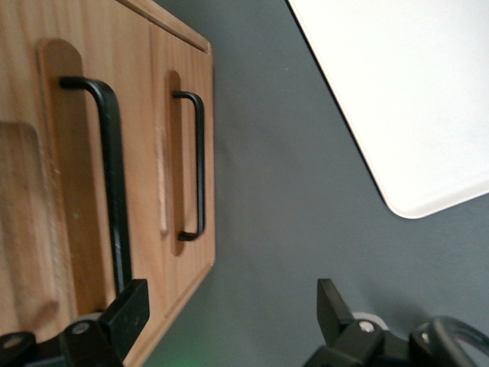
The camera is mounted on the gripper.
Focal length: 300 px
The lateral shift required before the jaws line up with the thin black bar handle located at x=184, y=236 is 65 mm to the left.
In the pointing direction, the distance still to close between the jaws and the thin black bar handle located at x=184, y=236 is 186 mm.
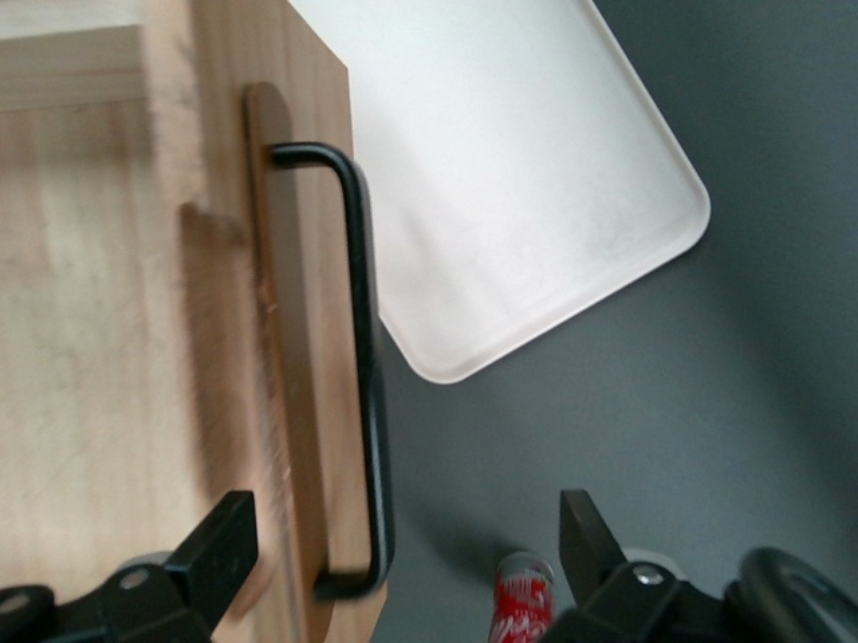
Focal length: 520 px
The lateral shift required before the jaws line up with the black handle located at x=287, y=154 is 41 mm to the left.
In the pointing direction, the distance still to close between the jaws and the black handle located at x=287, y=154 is 35 mm.
